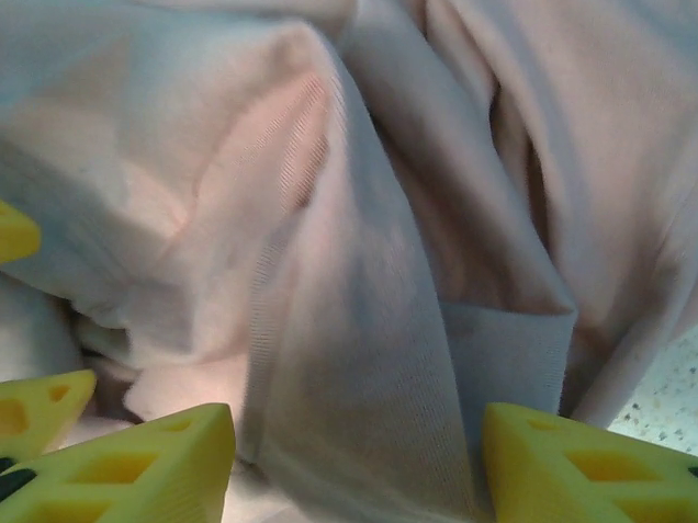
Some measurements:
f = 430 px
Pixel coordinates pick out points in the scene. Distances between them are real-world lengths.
[INFO] line length the spot at (217, 269) to the spot at (649, 257): 13.8 cm.
[INFO] distance from camera to the spot at (649, 257): 13.9 cm.
[INFO] closer: the spot at (621, 55) or the spot at (101, 350): The spot at (621, 55).
[INFO] distance camera to the spot at (414, 382): 8.8 cm.
[INFO] range to the spot at (217, 269): 12.9 cm.
[INFO] the spot at (545, 365) depth: 11.1 cm.
[INFO] camera-to-spot at (561, 248) distance: 13.7 cm.
